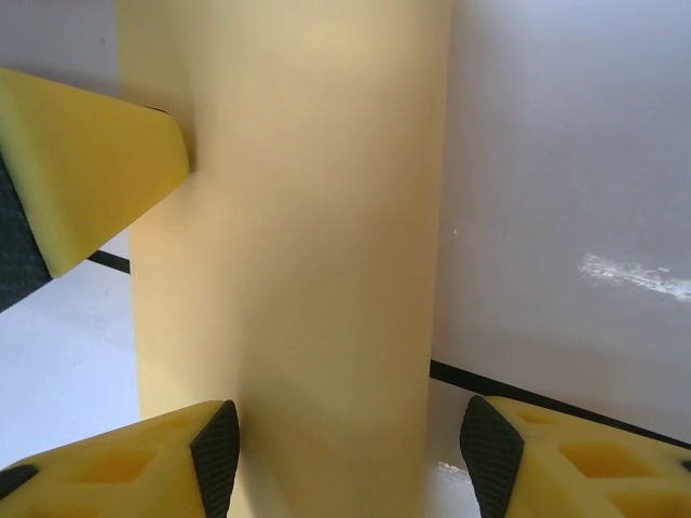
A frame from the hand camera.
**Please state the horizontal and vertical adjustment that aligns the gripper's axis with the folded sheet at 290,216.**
The gripper should go 1.4cm left and 4.1cm up.

